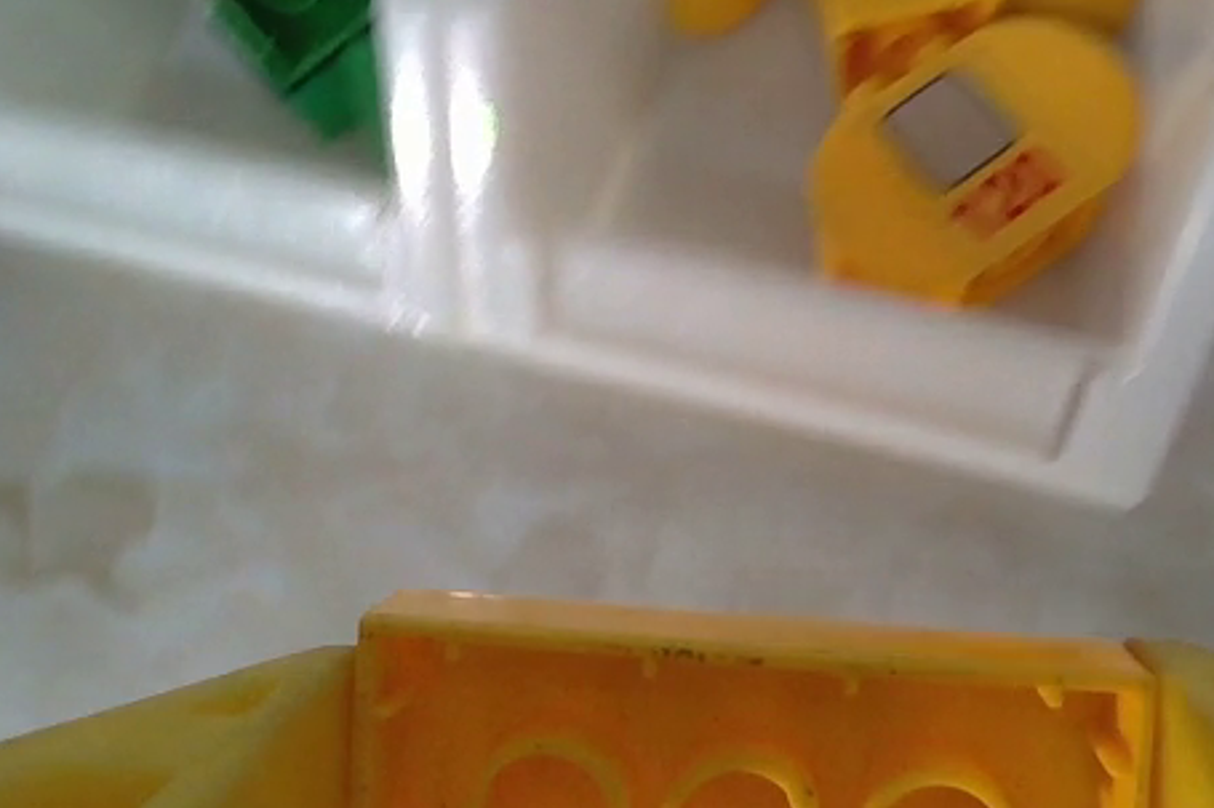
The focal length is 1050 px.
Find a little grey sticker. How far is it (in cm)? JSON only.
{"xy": [948, 137], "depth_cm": 18.7}
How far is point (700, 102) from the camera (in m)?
0.231
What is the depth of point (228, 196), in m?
0.190
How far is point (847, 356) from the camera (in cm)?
17.2
